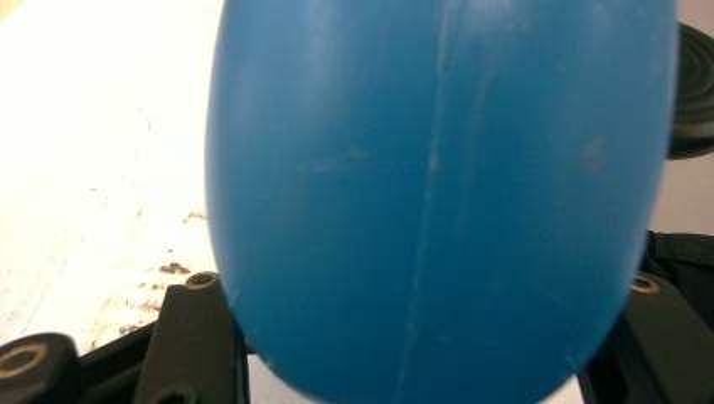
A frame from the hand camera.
- How far into the scene is the point at (x=22, y=98), counting from the camera?
- 27.7cm
- What is the distance between the camera and the point at (x=298, y=335)?
- 6.2cm
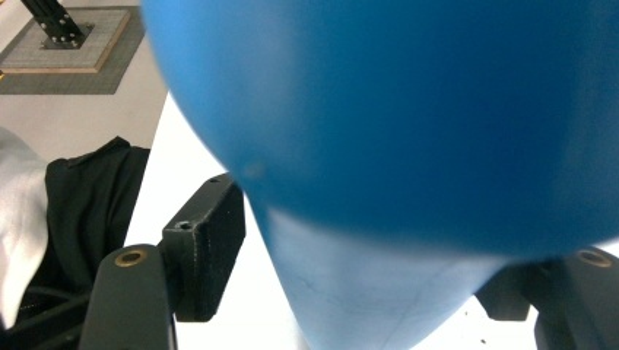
- How far into the scene is the point at (x=37, y=283), counting from the camera?
- 27.0cm
- What is the distance between the camera and the point at (x=79, y=276)?
- 28.2cm
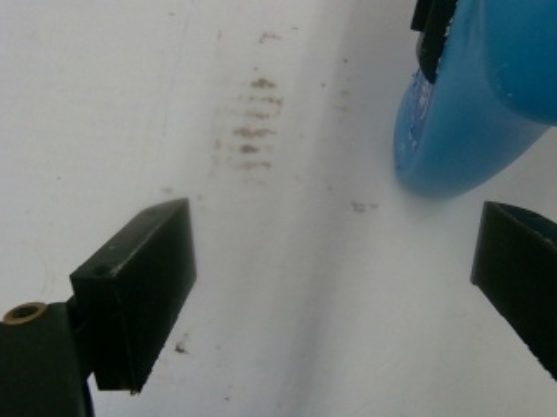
- How far into the scene is the point at (x=234, y=46), counting from the camera?
- 25.8cm
- What is the distance between the camera and the point at (x=512, y=313)?
- 8.5cm
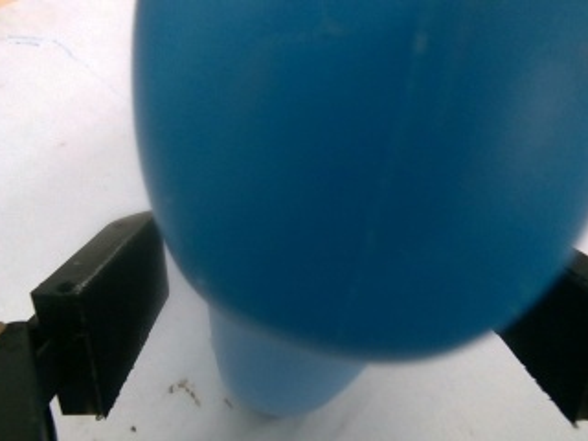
- How far into the scene is the point at (x=193, y=386), counting from the camera?
- 16.4cm
- What is the distance between the camera and the point at (x=228, y=395)?
- 16.4cm
